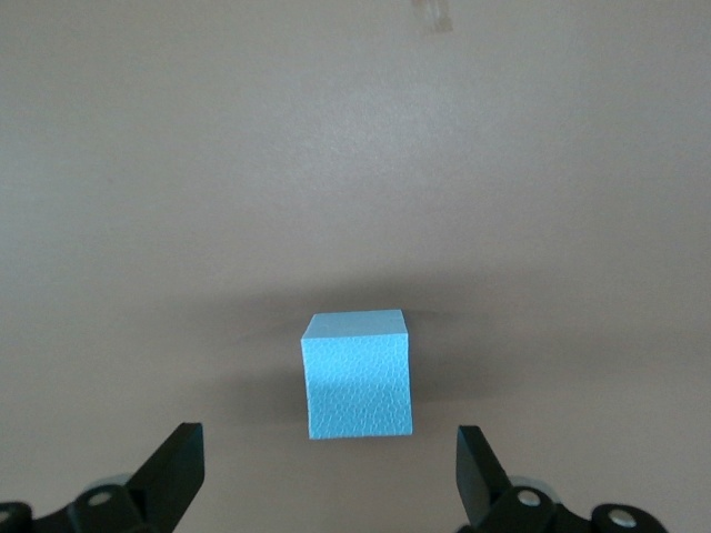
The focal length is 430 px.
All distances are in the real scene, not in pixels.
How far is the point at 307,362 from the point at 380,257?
98mm

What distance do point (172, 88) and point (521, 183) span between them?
0.747 feet

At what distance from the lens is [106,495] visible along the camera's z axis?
0.341 feet

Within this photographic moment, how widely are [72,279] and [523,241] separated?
30.0cm

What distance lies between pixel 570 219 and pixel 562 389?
0.116 metres

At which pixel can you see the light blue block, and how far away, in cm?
(357, 372), 21.0 cm

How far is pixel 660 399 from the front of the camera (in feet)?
0.967

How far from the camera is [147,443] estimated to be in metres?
0.303

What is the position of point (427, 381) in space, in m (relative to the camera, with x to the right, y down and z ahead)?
(0.047, 0.075, 0.294)

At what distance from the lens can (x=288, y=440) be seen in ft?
0.990

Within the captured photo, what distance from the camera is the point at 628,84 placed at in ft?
0.865

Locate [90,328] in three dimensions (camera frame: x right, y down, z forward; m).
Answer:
(-0.183, 0.039, 0.291)

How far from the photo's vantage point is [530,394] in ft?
0.969

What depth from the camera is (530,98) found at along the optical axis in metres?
0.266

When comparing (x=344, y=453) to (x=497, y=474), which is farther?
(x=344, y=453)

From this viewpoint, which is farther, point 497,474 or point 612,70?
point 612,70

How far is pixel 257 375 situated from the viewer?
11.62 inches

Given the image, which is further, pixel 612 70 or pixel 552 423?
pixel 552 423
